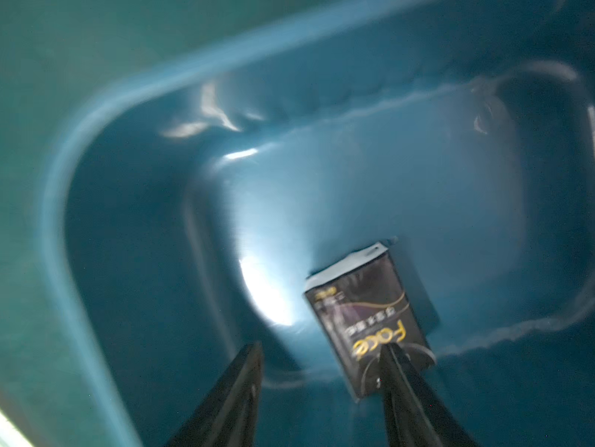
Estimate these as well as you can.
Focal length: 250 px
Question: distance camera the point at (308, 217)
Answer: 14.9 centimetres

Question: The point at (553, 401) or the point at (65, 41), farther from camera?
Answer: The point at (65, 41)

Question: dist the point at (196, 292) to the point at (290, 305)?
Answer: 5.7 centimetres

Question: depth of the point at (196, 292)
Answer: 15.3 centimetres

Question: Estimate the real-world distance between the point at (553, 401) and the point at (65, 41).
Answer: 31.1 centimetres

Question: What's the z-distance of the point at (290, 305) from the camera?
Answer: 15.9 centimetres

